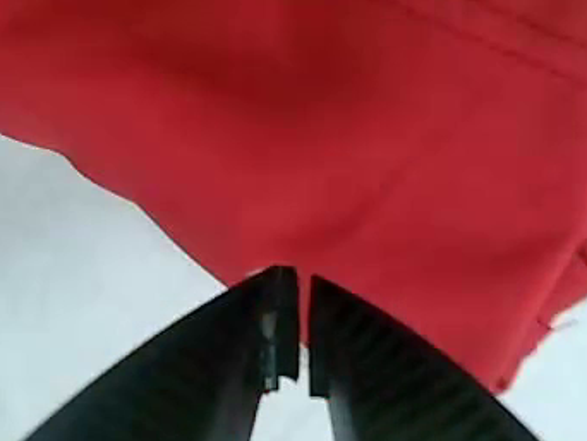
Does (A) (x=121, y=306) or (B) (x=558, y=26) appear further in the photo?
(A) (x=121, y=306)

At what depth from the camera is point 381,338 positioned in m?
0.116

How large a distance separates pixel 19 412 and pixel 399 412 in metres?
0.128

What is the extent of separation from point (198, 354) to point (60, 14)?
0.248ft

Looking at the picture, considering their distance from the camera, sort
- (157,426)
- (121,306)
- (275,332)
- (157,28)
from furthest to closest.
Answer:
(121,306), (157,28), (275,332), (157,426)

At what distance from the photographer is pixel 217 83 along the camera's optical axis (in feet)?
0.495

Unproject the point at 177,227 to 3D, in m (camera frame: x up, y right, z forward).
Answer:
(-0.001, -0.025, 0.167)

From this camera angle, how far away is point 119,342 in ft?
0.614

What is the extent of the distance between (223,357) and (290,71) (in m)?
0.063

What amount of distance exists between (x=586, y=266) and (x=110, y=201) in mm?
105

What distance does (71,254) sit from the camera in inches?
7.01

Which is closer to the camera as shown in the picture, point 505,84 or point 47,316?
point 505,84

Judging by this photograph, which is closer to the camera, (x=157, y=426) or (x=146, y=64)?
(x=157, y=426)

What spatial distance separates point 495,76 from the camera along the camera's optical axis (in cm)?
14.7

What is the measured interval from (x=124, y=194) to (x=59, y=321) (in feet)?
0.124

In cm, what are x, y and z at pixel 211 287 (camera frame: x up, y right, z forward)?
(-1.5, -1.9, 18.1)

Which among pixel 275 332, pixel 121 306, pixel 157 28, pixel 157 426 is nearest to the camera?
pixel 157 426

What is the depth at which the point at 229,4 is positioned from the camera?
0.147 meters

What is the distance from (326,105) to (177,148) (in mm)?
31

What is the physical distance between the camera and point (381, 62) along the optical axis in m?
0.147

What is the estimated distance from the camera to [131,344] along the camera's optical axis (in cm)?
18.7

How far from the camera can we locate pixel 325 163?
15.3 centimetres

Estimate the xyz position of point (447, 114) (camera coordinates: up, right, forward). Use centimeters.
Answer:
(2.1, 3.0, 15.0)
